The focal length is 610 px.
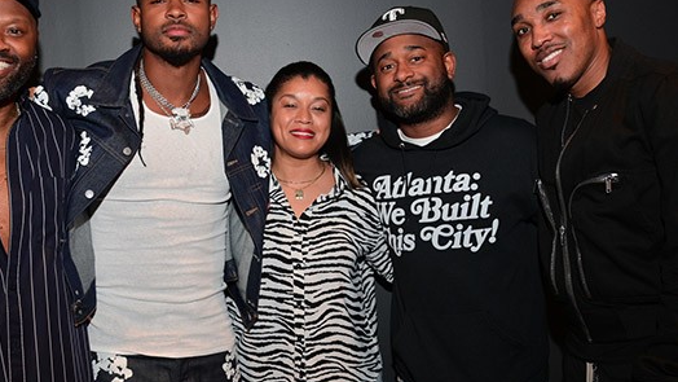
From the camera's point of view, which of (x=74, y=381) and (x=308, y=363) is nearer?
(x=74, y=381)

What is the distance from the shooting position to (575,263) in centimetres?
206

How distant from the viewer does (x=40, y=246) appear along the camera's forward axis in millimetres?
1732

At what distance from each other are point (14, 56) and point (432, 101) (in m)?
1.47

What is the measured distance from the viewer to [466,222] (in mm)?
2289

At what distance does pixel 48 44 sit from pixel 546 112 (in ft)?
6.84

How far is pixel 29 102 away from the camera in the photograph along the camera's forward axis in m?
1.92

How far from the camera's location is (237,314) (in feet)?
7.49

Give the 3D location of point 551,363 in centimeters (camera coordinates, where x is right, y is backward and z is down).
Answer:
(101, -301, 82)

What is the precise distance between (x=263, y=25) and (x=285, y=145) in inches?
29.7

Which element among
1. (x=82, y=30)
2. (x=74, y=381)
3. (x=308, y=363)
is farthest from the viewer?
(x=82, y=30)

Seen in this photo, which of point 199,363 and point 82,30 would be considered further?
point 82,30

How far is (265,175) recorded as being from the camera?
2290mm

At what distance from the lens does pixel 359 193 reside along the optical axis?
2.35m

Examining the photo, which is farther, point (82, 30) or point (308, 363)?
point (82, 30)

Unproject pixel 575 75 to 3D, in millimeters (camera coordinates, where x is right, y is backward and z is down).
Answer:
(765, -2079, -375)

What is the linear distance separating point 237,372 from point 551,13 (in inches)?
64.4

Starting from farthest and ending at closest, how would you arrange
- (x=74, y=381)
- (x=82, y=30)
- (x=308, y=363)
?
(x=82, y=30) > (x=308, y=363) > (x=74, y=381)

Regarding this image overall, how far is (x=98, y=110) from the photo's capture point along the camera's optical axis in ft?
6.81

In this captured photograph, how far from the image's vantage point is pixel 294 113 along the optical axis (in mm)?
2312

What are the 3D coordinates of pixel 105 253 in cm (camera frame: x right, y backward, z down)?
(-80, -203, 21)

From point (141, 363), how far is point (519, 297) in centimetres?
138

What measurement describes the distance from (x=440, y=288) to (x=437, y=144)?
0.54 meters
